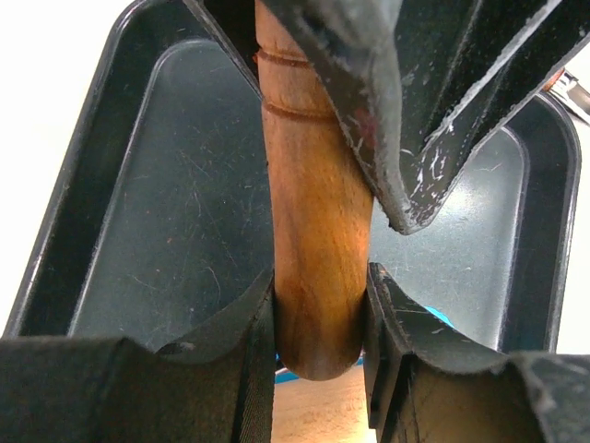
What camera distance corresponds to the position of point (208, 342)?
8.0 cm

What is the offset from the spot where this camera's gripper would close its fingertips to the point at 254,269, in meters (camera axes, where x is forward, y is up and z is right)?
(0.055, -0.005, -0.032)

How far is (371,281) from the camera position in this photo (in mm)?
127

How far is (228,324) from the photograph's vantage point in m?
0.092

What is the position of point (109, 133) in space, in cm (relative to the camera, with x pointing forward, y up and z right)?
(19.7, 4.2, -8.8)

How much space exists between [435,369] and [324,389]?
10.0 cm

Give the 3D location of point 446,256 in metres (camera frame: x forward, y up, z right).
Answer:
(0.209, -0.019, 0.082)

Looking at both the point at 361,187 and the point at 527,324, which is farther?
the point at 527,324

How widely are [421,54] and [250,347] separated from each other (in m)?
0.063

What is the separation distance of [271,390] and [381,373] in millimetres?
34

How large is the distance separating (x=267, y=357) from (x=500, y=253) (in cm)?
15.9

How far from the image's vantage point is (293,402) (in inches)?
6.01

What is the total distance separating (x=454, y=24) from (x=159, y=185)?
17.4 centimetres

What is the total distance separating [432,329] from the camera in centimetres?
8.9

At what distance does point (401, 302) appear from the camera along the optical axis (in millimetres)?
108

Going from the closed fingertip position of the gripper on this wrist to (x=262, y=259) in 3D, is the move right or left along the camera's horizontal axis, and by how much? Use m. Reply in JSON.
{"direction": "left", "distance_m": 0.029}

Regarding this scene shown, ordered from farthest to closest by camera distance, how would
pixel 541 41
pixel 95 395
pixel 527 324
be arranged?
pixel 527 324 → pixel 541 41 → pixel 95 395

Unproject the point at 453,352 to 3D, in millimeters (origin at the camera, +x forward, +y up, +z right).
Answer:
(74, -25, 30)

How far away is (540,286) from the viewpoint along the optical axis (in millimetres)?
194

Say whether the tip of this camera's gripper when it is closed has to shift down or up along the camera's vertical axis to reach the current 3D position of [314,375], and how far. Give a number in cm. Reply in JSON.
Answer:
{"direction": "down", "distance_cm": 2.6}

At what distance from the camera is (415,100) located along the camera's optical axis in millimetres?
68

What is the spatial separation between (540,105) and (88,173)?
0.229 m

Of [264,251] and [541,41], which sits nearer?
[541,41]

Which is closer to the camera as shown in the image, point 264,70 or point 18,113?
point 264,70

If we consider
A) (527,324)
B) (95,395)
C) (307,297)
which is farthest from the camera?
(527,324)

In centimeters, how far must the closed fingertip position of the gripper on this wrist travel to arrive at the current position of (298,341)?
4.0

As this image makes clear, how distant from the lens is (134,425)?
40 mm
